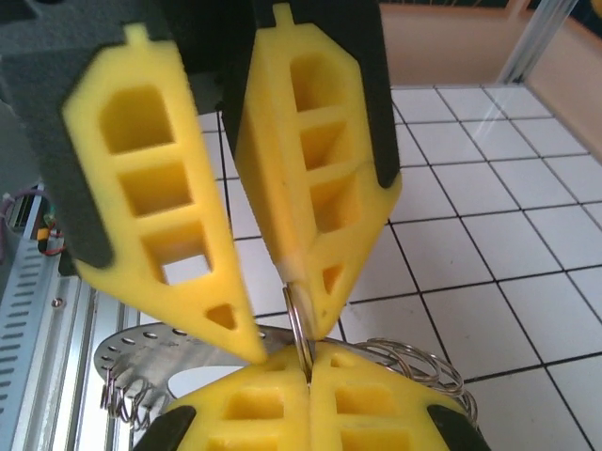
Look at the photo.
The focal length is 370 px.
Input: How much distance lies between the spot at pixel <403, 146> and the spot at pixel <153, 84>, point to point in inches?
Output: 21.8 inches
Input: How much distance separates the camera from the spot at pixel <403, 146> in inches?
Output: 22.6 inches
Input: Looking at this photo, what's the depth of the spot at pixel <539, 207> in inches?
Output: 20.6 inches
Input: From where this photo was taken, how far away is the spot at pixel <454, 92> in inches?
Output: 27.0 inches
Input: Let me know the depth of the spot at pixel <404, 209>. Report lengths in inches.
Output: 19.4 inches
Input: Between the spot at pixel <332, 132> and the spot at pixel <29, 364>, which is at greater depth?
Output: the spot at pixel <29, 364>
